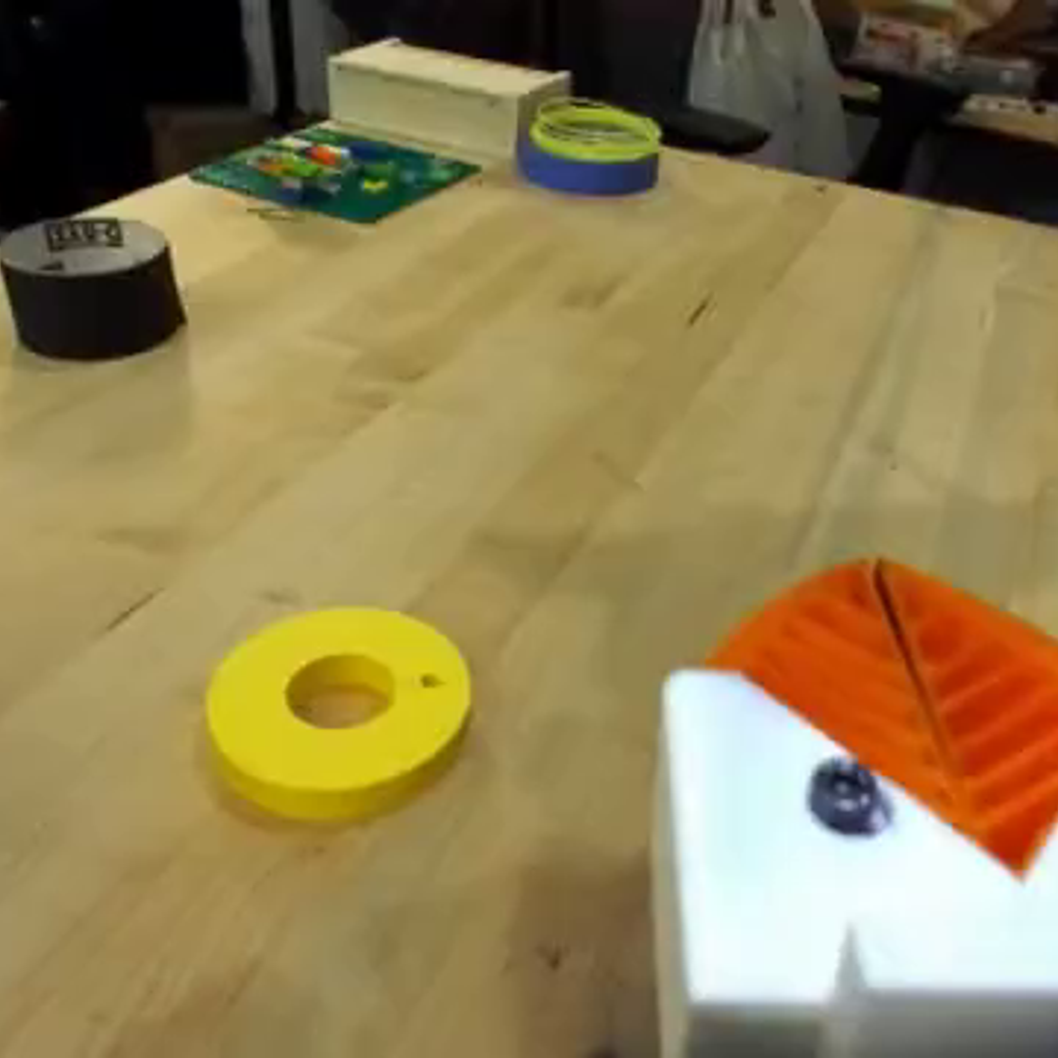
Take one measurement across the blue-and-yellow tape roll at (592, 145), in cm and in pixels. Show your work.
Actual size: about 11.4 cm
Opposite edges: (518, 146), (659, 146)
Size in the image = 659 - 518 = 141 px
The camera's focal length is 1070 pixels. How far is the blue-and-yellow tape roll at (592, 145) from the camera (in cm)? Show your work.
Distance = focal length * actual size / size in the image = 1070 * 11.4 / 141 = 86.5 cm
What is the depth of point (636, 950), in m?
0.315
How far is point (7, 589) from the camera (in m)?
0.417
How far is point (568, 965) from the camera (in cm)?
30.9
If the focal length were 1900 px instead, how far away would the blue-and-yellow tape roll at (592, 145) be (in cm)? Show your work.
Distance = focal length * actual size / size in the image = 1900 * 11.4 / 141 = 153.6 cm
